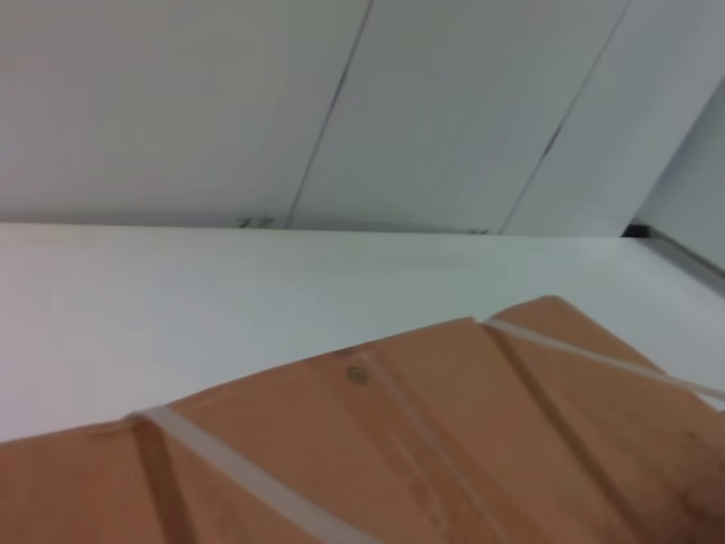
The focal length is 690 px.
the surface at (x=116, y=246) vs the surface at (x=475, y=271) nearer = The surface at (x=116, y=246).
the surface at (x=670, y=362) camera range = 28 in.
farther target (the surface at (x=673, y=181), the bare table at pixel (x=227, y=306)) = The surface at (x=673, y=181).
dist the bare table at pixel (x=227, y=306) to the surface at (x=216, y=146) = 6 in.
depth of the surface at (x=47, y=115) = 18 in.
the surface at (x=216, y=146) camera range = 22 in.
